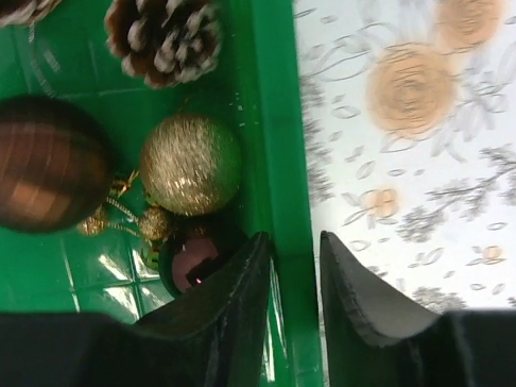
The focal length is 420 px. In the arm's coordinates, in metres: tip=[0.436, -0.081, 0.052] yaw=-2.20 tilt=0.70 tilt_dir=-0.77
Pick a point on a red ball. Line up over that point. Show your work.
Red ball: pixel (32, 156)
Going straight down, the gripper lands at: (292, 244)
Gap right in the picture ≈ -0.081 m
Gap up in the picture ≈ 0.034 m
Picture right, in the arm's axes = (cos(yaw), sin(yaw)) = (cos(-2.20), sin(-2.20)) = (-0.589, -0.808)
Picture up, in the arm's axes = (-sin(yaw), cos(yaw)) = (0.808, -0.589)
Move = gap right × picture right + gap up × picture up = -0.081 × (-0.589, -0.808) + 0.034 × (0.808, -0.589) = (0.075, 0.045) m
New position = tip + move = (0.436, -0.081) + (0.075, 0.045) = (0.511, -0.036) m
Distance to move = √(0.075² + 0.045²) = 0.087 m
Lined up already (within 0.02 m)? 0.087 ≥ 0.02, so no
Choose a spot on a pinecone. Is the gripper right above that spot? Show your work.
Pinecone: pixel (161, 23)
Going straight down, the gripper lands at: (292, 244)
Gap right in the picture ≈ -0.042 m
Gap up in the picture ≈ 0.077 m
Picture right, in the arm's axes = (cos(yaw), sin(yaw)) = (cos(-2.20), sin(-2.20)) = (-0.589, -0.808)
Picture up, in the arm's axes = (-sin(yaw), cos(yaw)) = (0.808, -0.589)
Move = gap right × picture right + gap up × picture up = -0.042 × (-0.589, -0.808) + 0.077 × (0.808, -0.589) = (0.087, -0.011) m
New position = tip + move = (0.436, -0.081) + (0.087, -0.011) = (0.523, -0.092) m
Distance to move = √(0.087² + (-0.011)²) = 0.088 m
Lined up (within 0.02 m)? 0.088 ≥ 0.02, so no
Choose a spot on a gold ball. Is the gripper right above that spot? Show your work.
Gold ball: pixel (155, 223)
Going straight down, the gripper lands at: (292, 244)
Gap right in the picture ≈ -0.050 m
Gap up in the picture ≈ 0.006 m
Picture right, in the arm's axes = (cos(yaw), sin(yaw)) = (cos(-2.20), sin(-2.20)) = (-0.589, -0.808)
Picture up, in the arm's axes = (-sin(yaw), cos(yaw)) = (0.808, -0.589)
Move = gap right × picture right + gap up × picture up = -0.050 × (-0.589, -0.808) + 0.006 × (0.808, -0.589) = (0.034, 0.037) m
New position = tip + move = (0.436, -0.081) + (0.034, 0.037) = (0.470, -0.044) m
Distance to move = √(0.034² + 0.037²) = 0.050 m
Lined up (within 0.02 m)? 0.050 ≥ 0.02, so no
